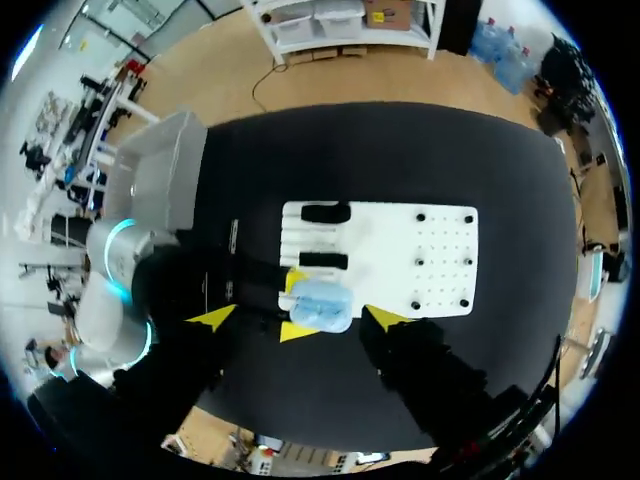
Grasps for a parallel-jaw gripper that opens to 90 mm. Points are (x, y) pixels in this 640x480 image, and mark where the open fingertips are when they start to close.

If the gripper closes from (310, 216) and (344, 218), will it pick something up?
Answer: No

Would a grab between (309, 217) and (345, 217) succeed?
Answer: No

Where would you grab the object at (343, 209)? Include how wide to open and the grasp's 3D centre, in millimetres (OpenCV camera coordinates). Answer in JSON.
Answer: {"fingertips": [[326, 231], [327, 200]], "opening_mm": 44, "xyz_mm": [27, -24, 288]}

